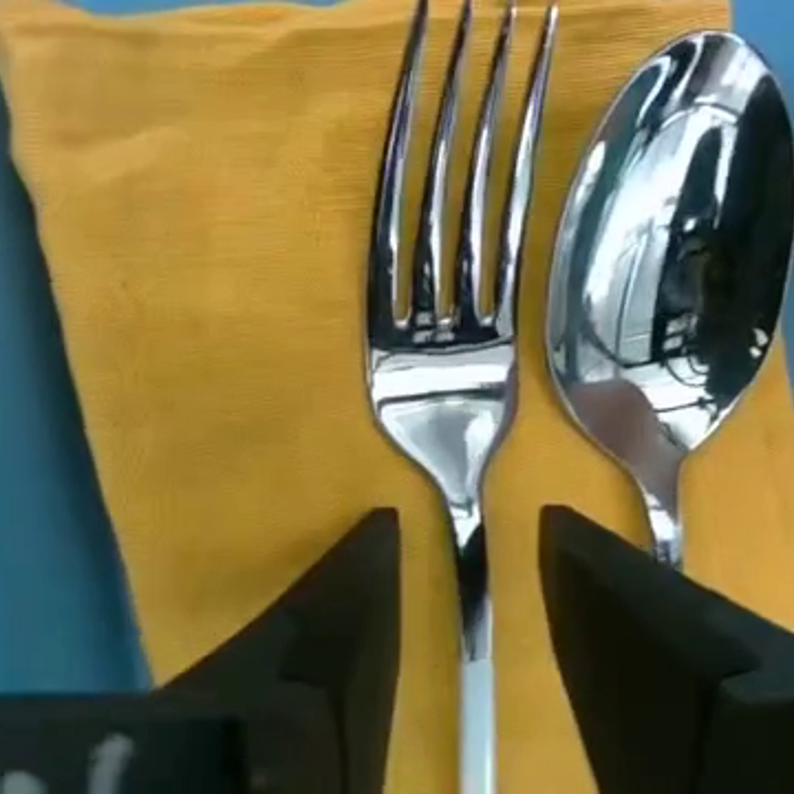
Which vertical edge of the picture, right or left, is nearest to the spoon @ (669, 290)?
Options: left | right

right

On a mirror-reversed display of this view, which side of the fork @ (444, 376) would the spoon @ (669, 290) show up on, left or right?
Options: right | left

left

